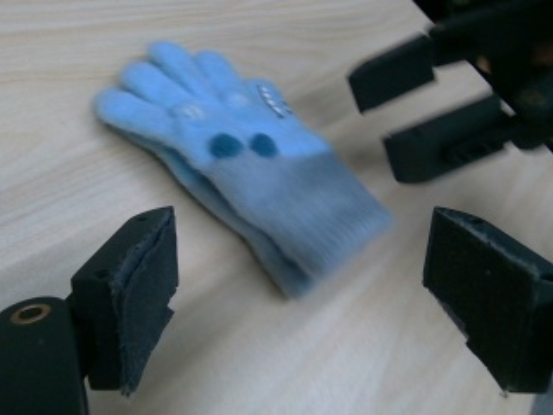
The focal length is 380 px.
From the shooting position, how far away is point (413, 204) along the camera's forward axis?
234 millimetres

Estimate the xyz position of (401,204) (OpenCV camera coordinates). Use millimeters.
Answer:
(76, -2, 229)

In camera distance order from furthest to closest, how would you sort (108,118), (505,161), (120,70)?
(505,161), (120,70), (108,118)

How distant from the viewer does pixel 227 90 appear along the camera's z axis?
181mm

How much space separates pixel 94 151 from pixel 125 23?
0.08 meters

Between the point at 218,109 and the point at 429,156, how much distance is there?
90 mm

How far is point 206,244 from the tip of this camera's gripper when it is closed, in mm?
55

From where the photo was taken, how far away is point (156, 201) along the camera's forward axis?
6.03 inches

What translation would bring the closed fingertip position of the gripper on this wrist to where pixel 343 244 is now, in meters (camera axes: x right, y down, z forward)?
(0.019, 0.008, 0.040)

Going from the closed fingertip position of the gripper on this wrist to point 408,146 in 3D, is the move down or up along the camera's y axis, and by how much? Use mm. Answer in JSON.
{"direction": "up", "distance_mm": 29}

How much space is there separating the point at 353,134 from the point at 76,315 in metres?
0.20

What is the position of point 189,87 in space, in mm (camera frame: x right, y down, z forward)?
(-40, -55, 172)

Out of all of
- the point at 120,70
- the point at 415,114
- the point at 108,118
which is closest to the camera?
the point at 108,118

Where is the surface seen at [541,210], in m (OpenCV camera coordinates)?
(0.220, 0.002, 0.313)

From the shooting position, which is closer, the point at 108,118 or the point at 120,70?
the point at 108,118

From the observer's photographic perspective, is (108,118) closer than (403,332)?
Yes

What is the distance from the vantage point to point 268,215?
15.0 centimetres

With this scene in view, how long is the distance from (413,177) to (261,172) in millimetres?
60

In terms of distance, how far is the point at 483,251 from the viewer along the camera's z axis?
0.08m

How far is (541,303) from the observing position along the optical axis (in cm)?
6.7

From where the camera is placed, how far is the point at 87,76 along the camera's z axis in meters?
0.17

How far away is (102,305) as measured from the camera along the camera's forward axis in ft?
0.22

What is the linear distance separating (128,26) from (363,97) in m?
0.13

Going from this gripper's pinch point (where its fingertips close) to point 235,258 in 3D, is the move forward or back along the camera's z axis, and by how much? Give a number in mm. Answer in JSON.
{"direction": "forward", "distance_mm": 44}

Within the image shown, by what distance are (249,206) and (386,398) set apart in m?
0.10

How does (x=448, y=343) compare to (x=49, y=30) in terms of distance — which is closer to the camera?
(x=49, y=30)

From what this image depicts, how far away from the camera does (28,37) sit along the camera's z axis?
161 mm
